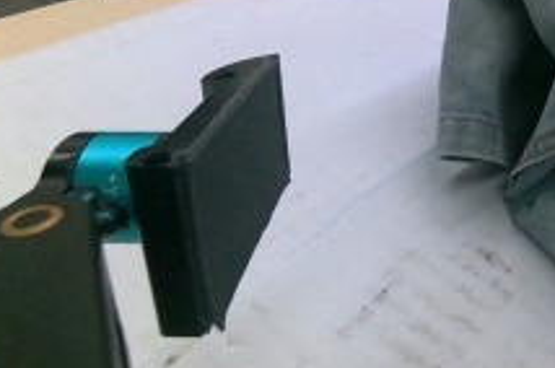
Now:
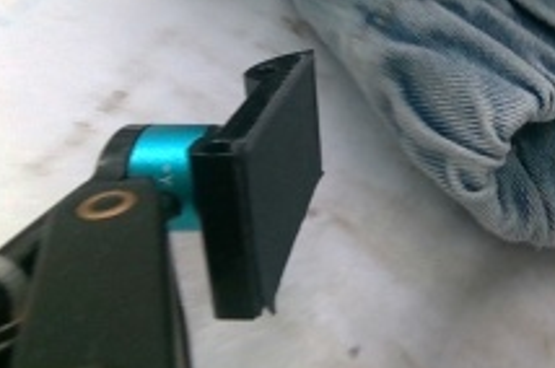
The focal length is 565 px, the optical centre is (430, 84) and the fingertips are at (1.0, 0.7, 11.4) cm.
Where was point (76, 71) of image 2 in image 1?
[358, 273]
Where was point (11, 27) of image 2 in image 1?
[321, 239]
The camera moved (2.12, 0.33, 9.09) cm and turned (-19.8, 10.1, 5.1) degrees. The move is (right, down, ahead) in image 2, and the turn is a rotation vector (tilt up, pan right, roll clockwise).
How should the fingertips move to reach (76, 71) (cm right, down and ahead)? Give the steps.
In image 1: (358, 273)
Lens distortion: small
Without the rotation = (358, 273) rotated by (19.8, -10.1, -5.1) degrees = (268, 84)
Disparity in x = 268 - 76 = 192 px
Pixels from centre = 268 - 430 = -162 px
Depth = (focal length × move right - pixels from centre × move ahead) / disparity = (565 × 2.12 - (-162) × 9.09) / 192 = (1197.8 - (-1472.58)) / 192 = 2670.38 / 192 = 13.9 cm
Right of the camera = (x - centre x) × depth / focal length = (76 - 430) × 13.9 / 565 = -8.7 cm
Down from the camera = (y - centre y) × depth / focal length = (71 - 84) × 13.9 / 565 = -0.3 cm
From the fingertips = (right, down, depth) - fingertips = (-8.7, -0.3, 13.9) - (1.0, 0.7, 11.4) = (-9.7, -1.0, 2.5) cm
Is that point where the fingertips would close? no
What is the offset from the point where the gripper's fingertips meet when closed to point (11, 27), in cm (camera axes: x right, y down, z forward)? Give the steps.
In image 1: (321, 239)
Lens distortion: small
Without the rotation = (321, 239) rotated by (19.8, -10.1, -5.1) degrees = (224, 56)
Disparity in x = 224 - 11 = 213 px
Pixels from centre = 224 - 430 = -206 px
Depth = (focal length × move right - pixels from centre × move ahead) / disparity = (565 × 2.12 - (-206) × 9.09) / 213 = (1197.8 - (-1872.54)) / 213 = 3070.34 / 213 = 14.4 cm
Right of the camera = (x - centre x) × depth / focal length = (11 - 430) × 14.4 / 565 = -10.7 cm
Down from the camera = (y - centre y) × depth / focal length = (27 - 84) × 14.4 / 565 = -1.5 cm
From the fingertips = (right, down, depth) - fingertips = (-10.7, -1.5, 14.4) - (1.0, 0.7, 11.4) = (-11.7, -2.2, 3.0) cm
Is that point where the fingertips would close? no
